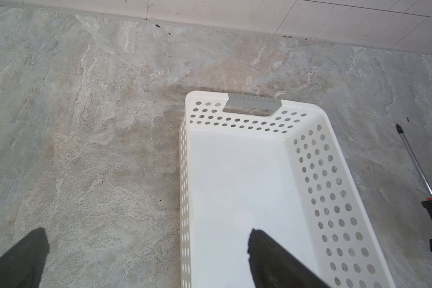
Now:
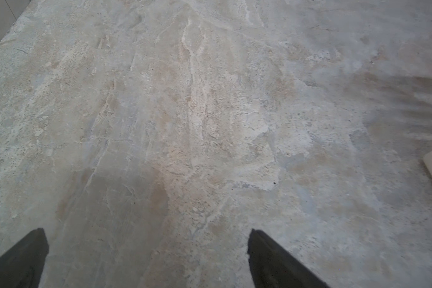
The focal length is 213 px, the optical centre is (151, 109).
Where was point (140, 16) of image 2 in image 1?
[57, 42]
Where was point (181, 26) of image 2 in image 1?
[83, 50]
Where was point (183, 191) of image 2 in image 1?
[63, 147]
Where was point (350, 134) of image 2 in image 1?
[155, 117]
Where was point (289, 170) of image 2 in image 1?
[117, 135]
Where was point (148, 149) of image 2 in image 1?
[48, 127]
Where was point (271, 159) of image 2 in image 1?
[111, 130]
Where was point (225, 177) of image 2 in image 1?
[85, 139]
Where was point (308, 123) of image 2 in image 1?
[136, 112]
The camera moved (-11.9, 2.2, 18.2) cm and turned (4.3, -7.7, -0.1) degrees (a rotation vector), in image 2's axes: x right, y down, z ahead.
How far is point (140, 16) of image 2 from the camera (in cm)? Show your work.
In image 1: (57, 42)
Lens distortion: small, but non-square pixels can throw off triangulation
Estimated depth ≈ 29.4 cm
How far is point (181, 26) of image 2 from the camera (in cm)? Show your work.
In image 1: (83, 50)
Lens distortion: small, but non-square pixels can throw off triangulation
Estimated depth ≈ 27.8 cm
